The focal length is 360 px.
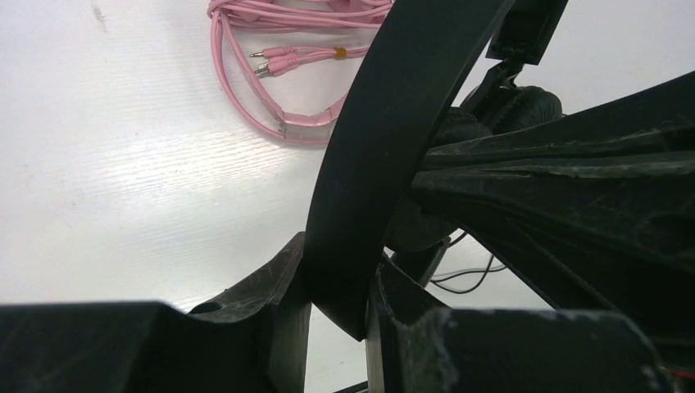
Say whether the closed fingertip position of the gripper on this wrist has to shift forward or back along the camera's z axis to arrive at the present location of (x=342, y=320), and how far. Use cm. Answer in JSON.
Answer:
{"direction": "back", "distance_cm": 4.1}

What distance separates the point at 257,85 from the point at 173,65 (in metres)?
0.090

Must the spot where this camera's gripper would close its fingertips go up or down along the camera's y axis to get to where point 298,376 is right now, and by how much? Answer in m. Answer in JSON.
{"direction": "down", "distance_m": 0.038}

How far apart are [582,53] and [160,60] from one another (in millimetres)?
511

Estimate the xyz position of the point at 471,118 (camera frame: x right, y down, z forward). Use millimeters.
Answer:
(49, -33, 144)

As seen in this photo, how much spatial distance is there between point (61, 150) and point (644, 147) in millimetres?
415

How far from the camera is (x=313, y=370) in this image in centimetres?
38.9

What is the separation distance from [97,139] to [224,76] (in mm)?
133

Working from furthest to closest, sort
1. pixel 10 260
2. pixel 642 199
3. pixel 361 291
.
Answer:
pixel 10 260
pixel 361 291
pixel 642 199

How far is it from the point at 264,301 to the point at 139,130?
332 mm

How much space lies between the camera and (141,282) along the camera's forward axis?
1.128 feet

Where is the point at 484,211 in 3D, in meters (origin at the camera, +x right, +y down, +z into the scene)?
(0.040, 0.003, 0.106)

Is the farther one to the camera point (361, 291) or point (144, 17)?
point (144, 17)

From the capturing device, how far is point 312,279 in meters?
0.109

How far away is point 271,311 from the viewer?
2.89 inches

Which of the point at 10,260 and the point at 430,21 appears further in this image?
the point at 10,260

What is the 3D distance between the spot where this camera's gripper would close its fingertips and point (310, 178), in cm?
23.9

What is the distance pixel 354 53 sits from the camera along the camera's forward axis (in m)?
0.383

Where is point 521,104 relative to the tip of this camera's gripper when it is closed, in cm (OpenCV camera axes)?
(8.6, -6.2, 1.9)

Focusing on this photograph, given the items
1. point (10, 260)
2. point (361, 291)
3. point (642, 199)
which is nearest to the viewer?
point (642, 199)

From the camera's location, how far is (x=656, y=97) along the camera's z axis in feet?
0.259

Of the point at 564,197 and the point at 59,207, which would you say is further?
the point at 59,207

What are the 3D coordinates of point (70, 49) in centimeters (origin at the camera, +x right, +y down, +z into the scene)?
(-26.0, -13.9, 32.3)

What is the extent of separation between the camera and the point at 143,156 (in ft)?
1.118

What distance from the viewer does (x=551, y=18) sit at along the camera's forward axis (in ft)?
0.492

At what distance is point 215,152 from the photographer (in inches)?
14.06
